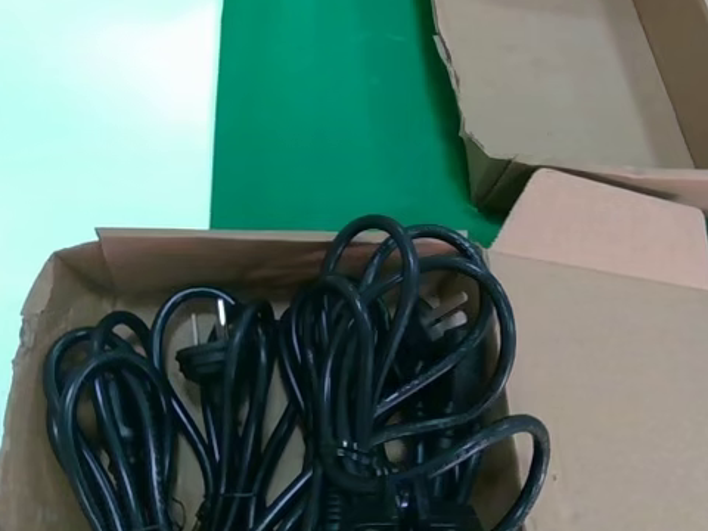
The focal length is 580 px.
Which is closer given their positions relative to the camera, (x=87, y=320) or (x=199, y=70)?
(x=87, y=320)

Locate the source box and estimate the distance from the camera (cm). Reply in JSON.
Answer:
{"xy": [36, 372], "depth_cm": 24.5}

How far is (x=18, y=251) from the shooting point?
30.5 centimetres

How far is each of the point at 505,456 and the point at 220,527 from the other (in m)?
0.126

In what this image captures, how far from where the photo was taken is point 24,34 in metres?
0.367

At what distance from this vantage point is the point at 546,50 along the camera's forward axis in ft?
1.433

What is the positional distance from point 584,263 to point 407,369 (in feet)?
0.395

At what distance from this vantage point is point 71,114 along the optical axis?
348 mm

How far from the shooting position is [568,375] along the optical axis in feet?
0.913

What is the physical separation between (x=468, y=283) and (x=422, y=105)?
0.155 metres

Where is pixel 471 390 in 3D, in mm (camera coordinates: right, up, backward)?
(54, -57, -262)

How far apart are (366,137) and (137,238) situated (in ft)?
0.560

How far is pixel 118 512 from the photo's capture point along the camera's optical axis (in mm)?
218

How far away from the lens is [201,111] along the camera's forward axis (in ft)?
1.195

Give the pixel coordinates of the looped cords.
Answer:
(373,357)

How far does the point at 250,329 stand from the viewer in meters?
0.259

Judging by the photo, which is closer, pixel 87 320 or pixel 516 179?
pixel 87 320

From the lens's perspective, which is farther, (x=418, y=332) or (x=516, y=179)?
(x=516, y=179)

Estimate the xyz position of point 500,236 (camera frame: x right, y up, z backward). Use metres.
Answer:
(0.075, 0.015, -0.294)
